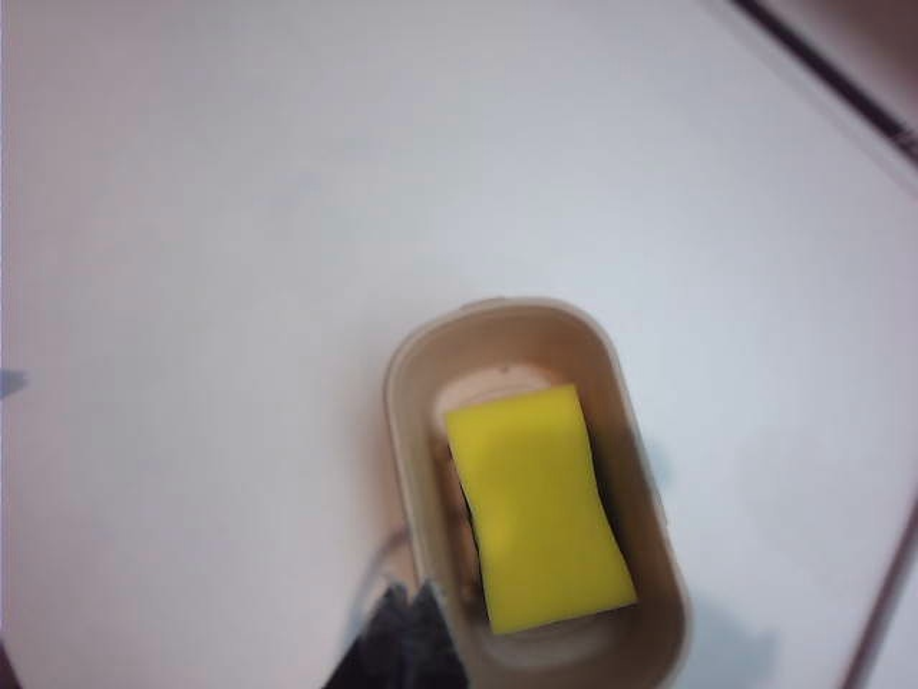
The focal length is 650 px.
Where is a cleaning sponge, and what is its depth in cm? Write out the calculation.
Position in the image: (552, 563)
Opposite edges: (512, 397), (565, 618)
Size in pixels = √((565 − 512)² + (618 − 397)²) = 227 px
Real size ≈ 10.3 cm
Distance = focal length × real size ÷ size in pixels = 650 × 10.3 ÷ 227 = 29.5 cm
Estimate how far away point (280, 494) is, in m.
0.354
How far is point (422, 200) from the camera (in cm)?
40.4
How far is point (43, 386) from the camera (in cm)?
38.6
